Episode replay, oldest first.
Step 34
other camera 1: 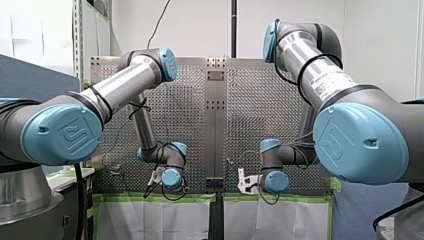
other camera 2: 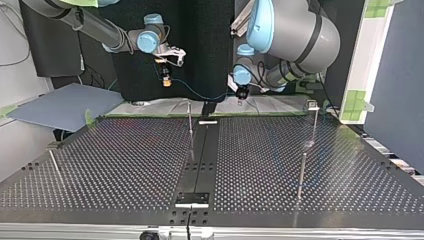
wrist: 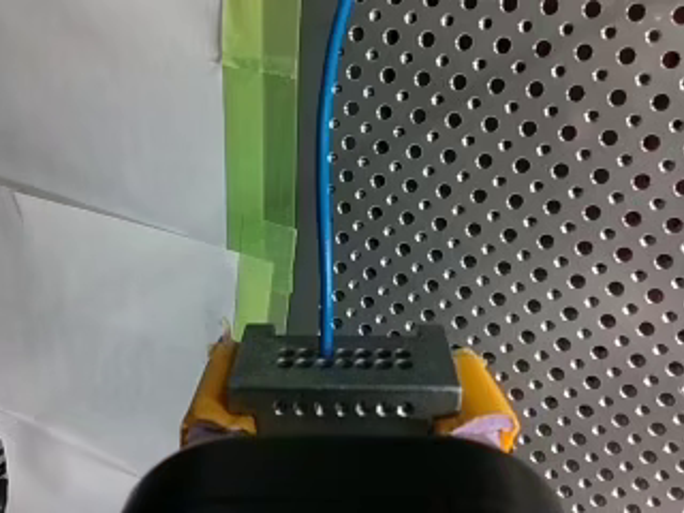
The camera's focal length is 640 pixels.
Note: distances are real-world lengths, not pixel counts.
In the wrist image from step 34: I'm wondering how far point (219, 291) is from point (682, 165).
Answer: Around 0.298 metres.
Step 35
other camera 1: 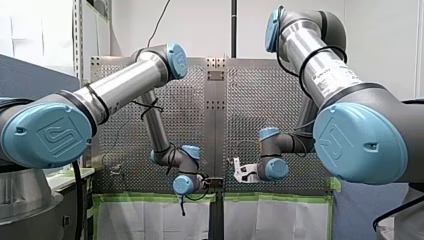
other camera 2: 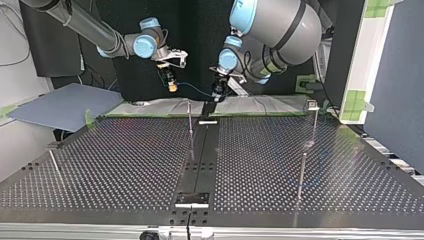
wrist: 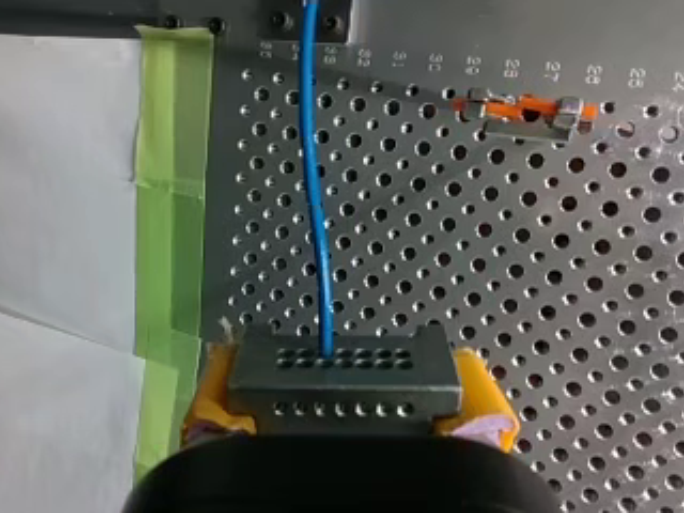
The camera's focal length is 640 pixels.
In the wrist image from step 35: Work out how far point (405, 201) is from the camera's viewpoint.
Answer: Roughly 0.368 metres.
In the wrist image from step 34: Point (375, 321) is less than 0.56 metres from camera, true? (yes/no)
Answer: Yes
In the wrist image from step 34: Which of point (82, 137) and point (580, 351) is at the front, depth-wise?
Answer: Looks like point (580, 351).
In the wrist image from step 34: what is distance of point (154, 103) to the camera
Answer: 0.428 metres.
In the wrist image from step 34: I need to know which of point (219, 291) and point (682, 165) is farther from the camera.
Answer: Point (219, 291) is further away.
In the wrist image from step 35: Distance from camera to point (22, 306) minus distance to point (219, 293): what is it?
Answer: 0.063 metres behind.
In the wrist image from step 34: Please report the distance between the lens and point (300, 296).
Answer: It's roughly 0.433 metres from the lens.
